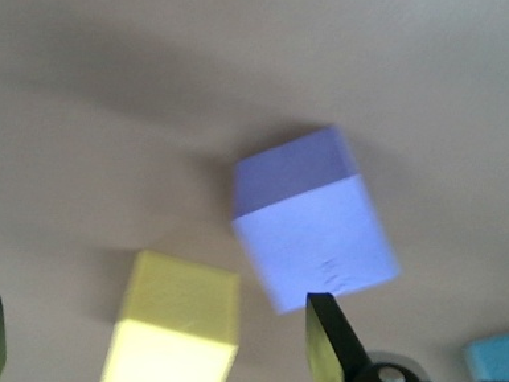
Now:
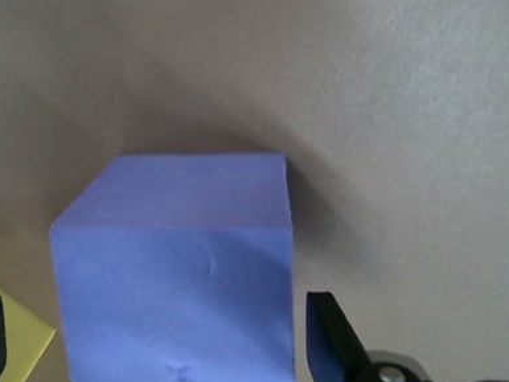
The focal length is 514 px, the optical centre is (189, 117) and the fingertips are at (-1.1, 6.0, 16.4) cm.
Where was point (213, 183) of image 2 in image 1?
[305, 162]
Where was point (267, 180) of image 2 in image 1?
[331, 150]
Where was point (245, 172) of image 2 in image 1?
[319, 149]
